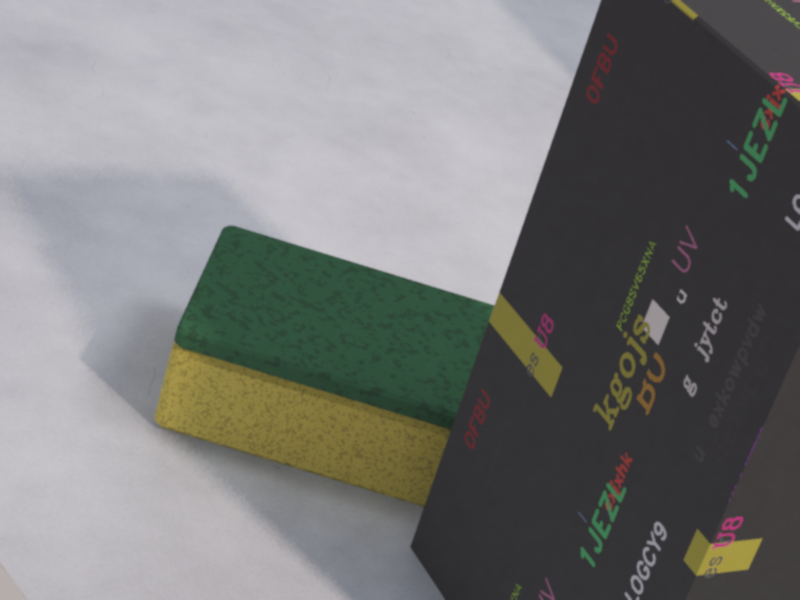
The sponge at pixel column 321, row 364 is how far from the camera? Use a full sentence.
From the lens, the sponge at pixel column 321, row 364 is about 53.9 cm away.
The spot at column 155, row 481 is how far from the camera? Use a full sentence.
From the lens, the spot at column 155, row 481 is about 53.1 cm away.
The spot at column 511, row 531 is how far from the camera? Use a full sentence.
From the lens, the spot at column 511, row 531 is about 49.1 cm away.
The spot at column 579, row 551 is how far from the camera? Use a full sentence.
From the lens, the spot at column 579, row 551 is about 46.6 cm away.
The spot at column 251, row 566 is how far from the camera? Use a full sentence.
From the lens, the spot at column 251, row 566 is about 51.1 cm away.
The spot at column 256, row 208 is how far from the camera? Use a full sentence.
From the lens, the spot at column 256, row 208 is about 67.9 cm away.
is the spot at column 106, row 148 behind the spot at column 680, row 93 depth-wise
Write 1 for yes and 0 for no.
1
